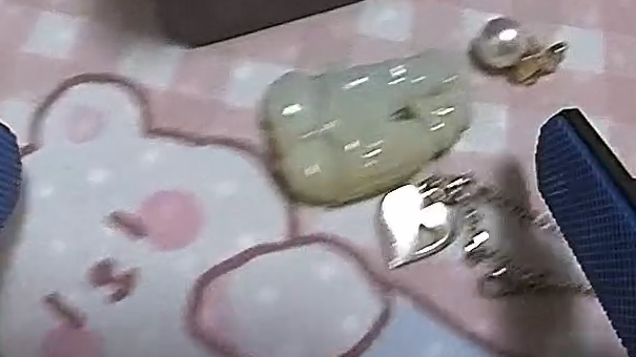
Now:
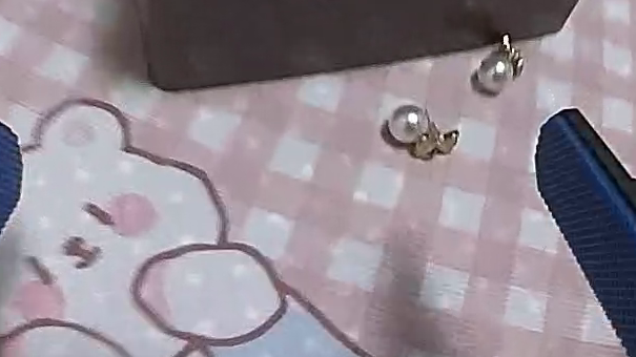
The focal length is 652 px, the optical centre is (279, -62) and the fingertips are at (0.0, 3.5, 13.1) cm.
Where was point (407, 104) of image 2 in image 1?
[496, 19]
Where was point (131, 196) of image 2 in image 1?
[166, 195]
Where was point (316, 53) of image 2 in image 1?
out of view
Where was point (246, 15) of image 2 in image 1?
out of view
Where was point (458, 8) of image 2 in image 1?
out of view
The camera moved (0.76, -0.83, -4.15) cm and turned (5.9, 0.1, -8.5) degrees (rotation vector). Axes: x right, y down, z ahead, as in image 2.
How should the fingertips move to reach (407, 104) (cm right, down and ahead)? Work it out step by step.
In image 1: (496, 19)
Lens distortion: small
Corrected for the turn = (496, 19) rotated by (-5.9, -0.1, 8.5) degrees = (480, 120)
Disparity in x = 480 - 407 = 73 px
Pixels from centre = 480 - 279 = 201 px
Depth = (focal length · move right - pixels from centre · move ahead) / disparity = (652 · 0.76 - 201 · (-4.15)) / 73 = (495.52 - (-834.15)) / 73 = 1329.67 / 73 = 18.2 cm
Right of the camera ≈ 3.7 cm
Down from the camera ≈ 4.8 cm
Offset = (right, down, depth) - fingertips = (3.7, 4.8, 18.2) - (0.0, 3.5, 13.1) = (3.7, 1.3, 5.1) cm
Between the fingers? no
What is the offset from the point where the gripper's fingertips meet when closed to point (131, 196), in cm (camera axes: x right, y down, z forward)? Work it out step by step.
In image 1: (166, 195)
Lens distortion: too large to triangulate
Estimated depth ≈ 15.4 cm
Right of the camera ≈ -3.8 cm
Down from the camera ≈ 6.6 cm
Offset = (right, down, depth) - fingertips = (-3.8, 6.6, 15.4) - (0.0, 3.5, 13.1) = (-3.8, 3.1, 2.3) cm
Between the fingers? no
